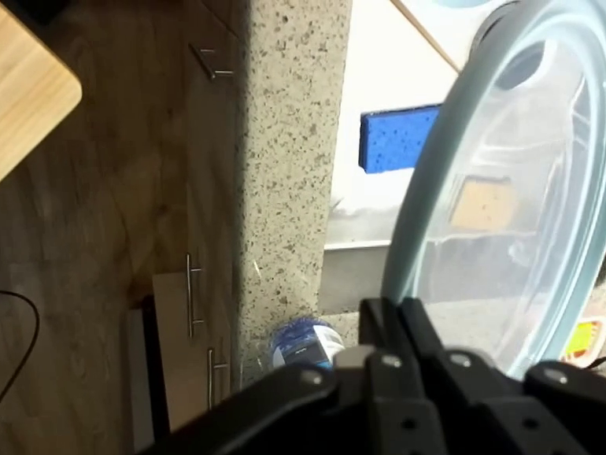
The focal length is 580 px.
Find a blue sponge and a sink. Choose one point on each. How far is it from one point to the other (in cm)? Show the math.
Blue sponge: at (400, 138), depth ≈ 71.8 cm
Sink: at (352, 276), depth ≈ 73.3 cm
Offset across the image ≈ 18.0 cm
Depth offset = 73.3 − 71.8 = 1.5 cm
Distance = √(offset across the image² + depth offset²) = √(18.0² + 1.5²) = 18.1 cm
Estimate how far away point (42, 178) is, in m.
1.333
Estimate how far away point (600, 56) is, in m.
0.176
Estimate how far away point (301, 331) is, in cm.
62.9
